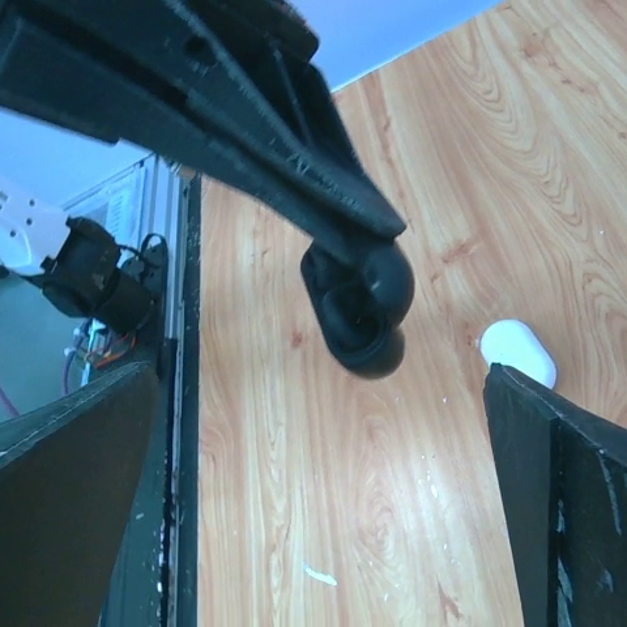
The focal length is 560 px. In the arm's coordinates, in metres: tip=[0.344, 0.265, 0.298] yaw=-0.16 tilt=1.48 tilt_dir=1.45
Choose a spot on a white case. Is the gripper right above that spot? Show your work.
White case: at (517, 350)
Where the gripper would land: (508, 560)
Gap right in the picture: about 0.035 m
Gap up in the picture: about 0.134 m
Picture right, in the arm's axes = (cos(yaw), sin(yaw)) = (cos(-0.16), sin(-0.16)) = (0.987, -0.159)
Picture up, in the arm's axes = (-sin(yaw), cos(yaw)) = (0.159, 0.987)
Move = gap right * picture right + gap up * picture up = 0.035 * (0.987, -0.159) + 0.134 * (0.159, 0.987) = (0.056, 0.127) m
Target = tip + move = (0.344, 0.265) + (0.056, 0.127) = (0.400, 0.392) m
Distance to move = sqrt(0.056^2 + 0.127^2) = 0.139 m
Lined up (within 0.02 m)? 0.139 >= 0.02, so no
